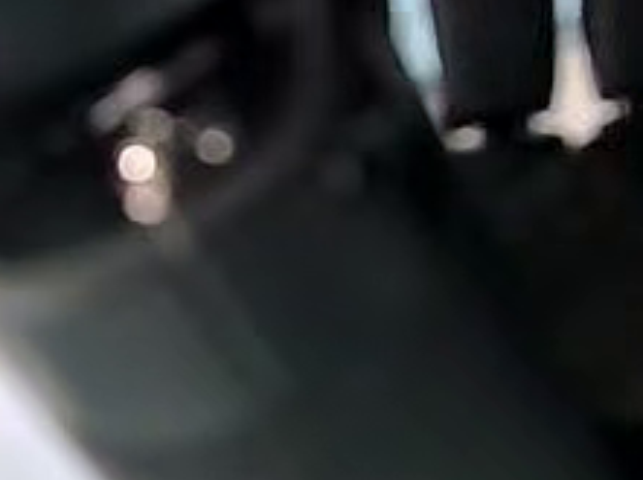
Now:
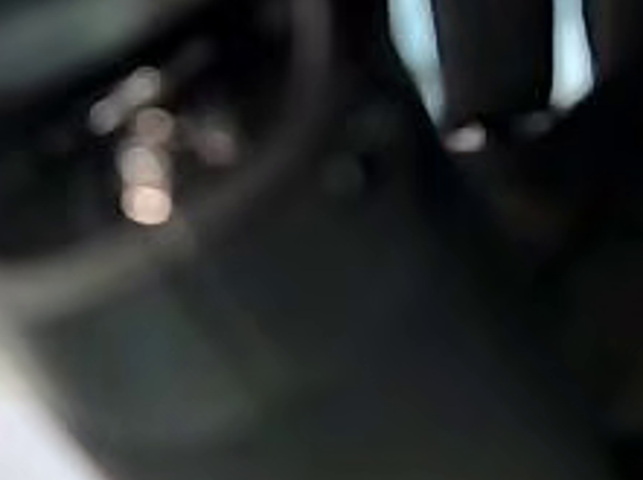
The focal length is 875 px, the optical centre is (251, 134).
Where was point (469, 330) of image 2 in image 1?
on the gripper
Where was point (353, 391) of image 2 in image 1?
moved
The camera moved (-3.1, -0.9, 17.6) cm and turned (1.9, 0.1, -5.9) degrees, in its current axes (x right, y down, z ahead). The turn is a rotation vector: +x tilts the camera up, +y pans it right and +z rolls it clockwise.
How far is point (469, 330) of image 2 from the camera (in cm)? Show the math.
In image 1: it moves with the camera, so can't triangulate
Depth ≈ 6.9 cm
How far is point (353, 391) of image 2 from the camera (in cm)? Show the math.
In image 1: it moved, so can't triangulate
Depth ≈ 6.8 cm
